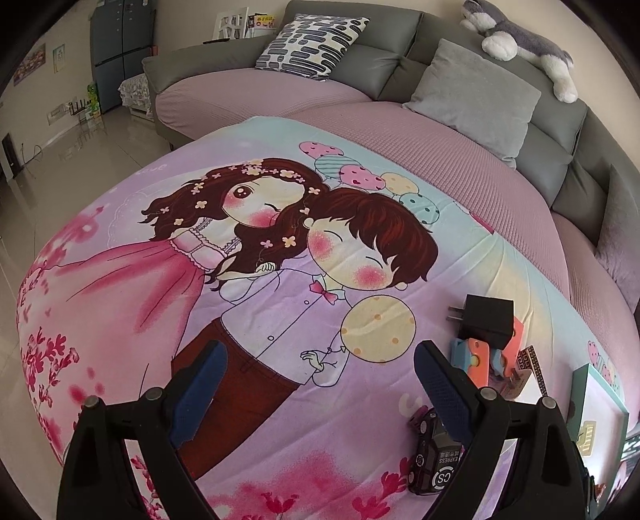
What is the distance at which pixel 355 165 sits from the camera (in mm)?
320

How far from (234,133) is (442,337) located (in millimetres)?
411

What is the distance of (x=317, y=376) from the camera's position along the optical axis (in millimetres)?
168

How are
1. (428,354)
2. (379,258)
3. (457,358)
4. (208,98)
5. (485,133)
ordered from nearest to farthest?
(428,354) < (457,358) < (379,258) < (485,133) < (208,98)

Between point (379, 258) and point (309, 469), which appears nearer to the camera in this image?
point (309, 469)

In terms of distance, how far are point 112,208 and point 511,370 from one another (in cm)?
47.9

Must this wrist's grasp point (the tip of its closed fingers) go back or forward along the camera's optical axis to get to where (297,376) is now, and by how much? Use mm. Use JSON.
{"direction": "forward", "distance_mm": 35}

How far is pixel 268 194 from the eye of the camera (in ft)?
0.836

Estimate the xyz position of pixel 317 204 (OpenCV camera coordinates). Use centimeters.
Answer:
(-0.2, -7.7, 25.7)

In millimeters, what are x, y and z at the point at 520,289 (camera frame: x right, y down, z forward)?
(266, 18, 243)

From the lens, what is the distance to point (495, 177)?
430 mm

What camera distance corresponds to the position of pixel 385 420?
0.154 m

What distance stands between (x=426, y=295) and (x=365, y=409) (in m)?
0.119

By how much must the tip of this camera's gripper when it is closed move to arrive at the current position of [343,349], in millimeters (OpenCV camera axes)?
(19, 23, 53)

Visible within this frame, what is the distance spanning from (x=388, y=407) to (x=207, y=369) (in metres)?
0.135

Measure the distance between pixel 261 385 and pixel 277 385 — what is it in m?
0.011

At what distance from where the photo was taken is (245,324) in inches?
7.11

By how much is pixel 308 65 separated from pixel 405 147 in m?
0.631

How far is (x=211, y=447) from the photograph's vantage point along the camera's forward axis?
0.410 ft

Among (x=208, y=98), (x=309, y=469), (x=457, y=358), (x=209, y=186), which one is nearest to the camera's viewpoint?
(x=309, y=469)

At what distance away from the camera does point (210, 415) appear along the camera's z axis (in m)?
0.138

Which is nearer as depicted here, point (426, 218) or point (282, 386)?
point (282, 386)

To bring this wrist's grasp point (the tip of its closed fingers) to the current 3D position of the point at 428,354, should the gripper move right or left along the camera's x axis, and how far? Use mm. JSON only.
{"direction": "right", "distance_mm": 50}

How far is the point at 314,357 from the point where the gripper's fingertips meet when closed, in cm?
5.3

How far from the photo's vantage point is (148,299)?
17.2cm

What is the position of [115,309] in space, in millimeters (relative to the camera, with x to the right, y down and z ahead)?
(-178, 30, 158)

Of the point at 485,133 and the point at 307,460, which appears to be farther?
the point at 485,133
